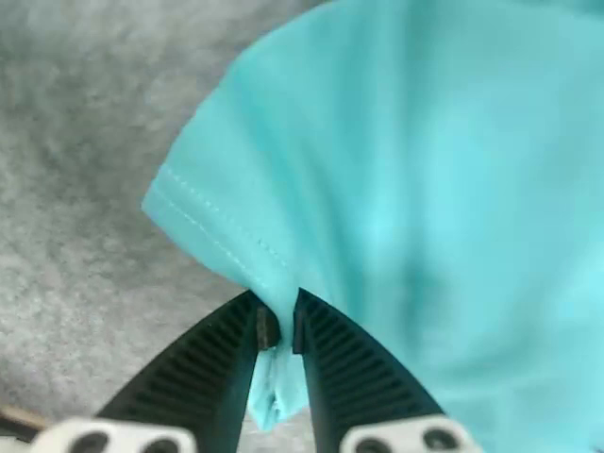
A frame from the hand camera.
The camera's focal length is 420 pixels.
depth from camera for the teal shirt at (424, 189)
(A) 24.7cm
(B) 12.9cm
(B)
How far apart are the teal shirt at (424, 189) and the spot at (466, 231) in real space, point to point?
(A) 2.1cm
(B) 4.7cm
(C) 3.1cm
(A)
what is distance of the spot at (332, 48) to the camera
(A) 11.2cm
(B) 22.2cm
(A)
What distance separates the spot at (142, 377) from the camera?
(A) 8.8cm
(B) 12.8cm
(A)
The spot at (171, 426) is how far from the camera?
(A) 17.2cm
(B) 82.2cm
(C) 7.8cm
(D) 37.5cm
(C)
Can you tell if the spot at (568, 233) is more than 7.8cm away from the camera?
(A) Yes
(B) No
(A)
